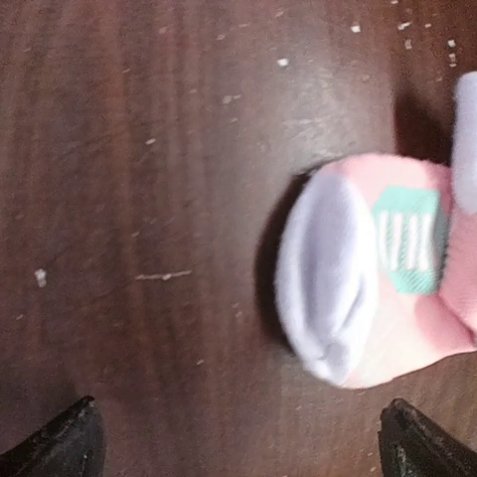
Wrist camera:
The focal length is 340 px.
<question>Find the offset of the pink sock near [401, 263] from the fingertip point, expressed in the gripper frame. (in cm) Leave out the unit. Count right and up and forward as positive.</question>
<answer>+6.4, +2.9, +4.9</answer>
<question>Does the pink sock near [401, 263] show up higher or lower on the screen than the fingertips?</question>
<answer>higher</answer>
